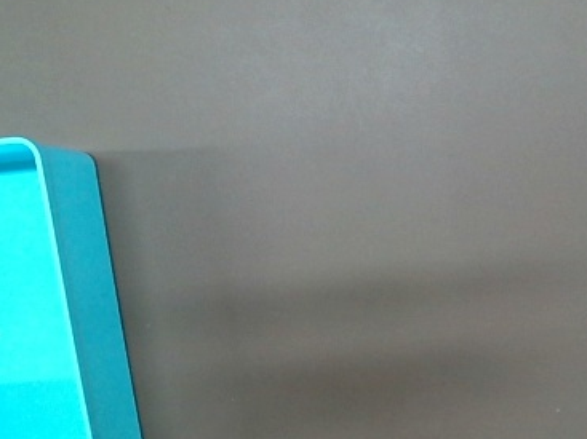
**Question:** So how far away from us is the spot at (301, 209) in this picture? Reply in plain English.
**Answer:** Its depth is about 518 mm.

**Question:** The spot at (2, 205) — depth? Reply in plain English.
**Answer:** Its depth is about 549 mm.

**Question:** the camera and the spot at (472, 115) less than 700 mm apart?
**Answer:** Yes

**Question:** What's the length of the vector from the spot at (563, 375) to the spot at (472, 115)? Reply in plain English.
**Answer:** Roughly 236 mm in a straight line.

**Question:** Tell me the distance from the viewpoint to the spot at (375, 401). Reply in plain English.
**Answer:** Its depth is about 529 mm.

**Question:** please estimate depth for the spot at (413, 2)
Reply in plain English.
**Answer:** The spot at (413, 2) sits about 490 mm away.

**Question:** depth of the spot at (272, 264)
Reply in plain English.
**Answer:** Roughly 526 mm.

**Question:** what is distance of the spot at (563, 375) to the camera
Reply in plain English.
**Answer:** 506 mm from the camera.

